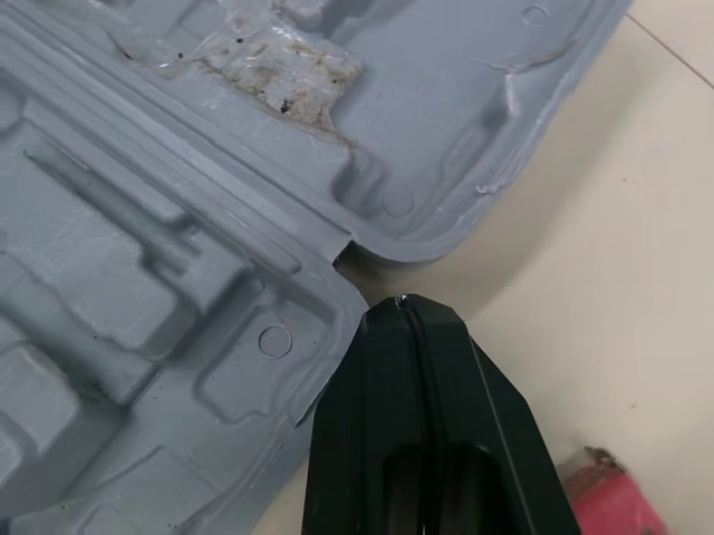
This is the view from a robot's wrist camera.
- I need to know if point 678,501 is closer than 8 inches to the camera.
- yes
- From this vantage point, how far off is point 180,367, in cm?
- It's roughly 9.8 centimeters from the lens.
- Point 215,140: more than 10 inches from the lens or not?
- no
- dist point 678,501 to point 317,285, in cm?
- ~9.5 centimeters
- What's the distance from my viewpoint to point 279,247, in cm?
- The camera is 9.2 centimeters from point 279,247.
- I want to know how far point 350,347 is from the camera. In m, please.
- 0.075 meters from the camera.
